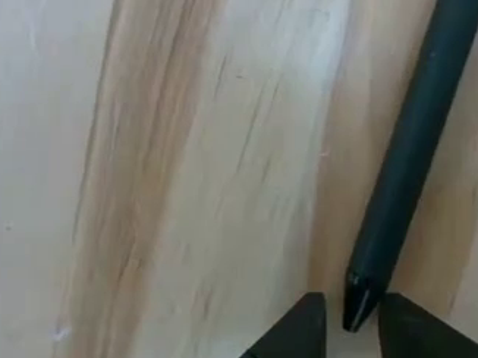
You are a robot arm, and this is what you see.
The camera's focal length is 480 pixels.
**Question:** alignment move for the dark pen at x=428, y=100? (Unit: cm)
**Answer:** right 1.4, up 4.7

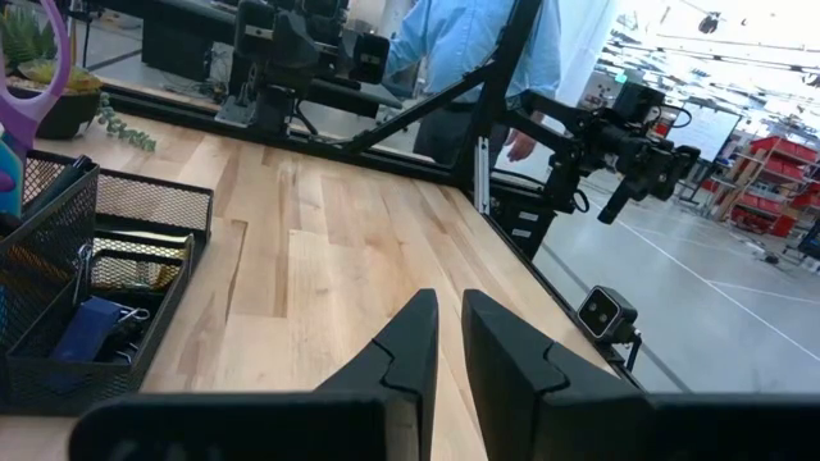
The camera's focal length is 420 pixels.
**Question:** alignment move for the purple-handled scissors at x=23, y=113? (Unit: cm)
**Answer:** left 22.1, up 4.1

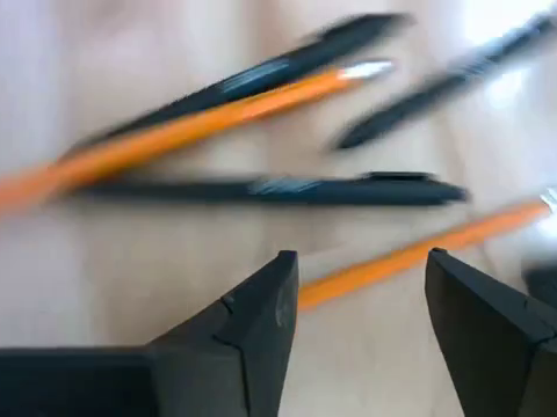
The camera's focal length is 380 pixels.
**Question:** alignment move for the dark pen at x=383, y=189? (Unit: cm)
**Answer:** right 0.9, up 1.1

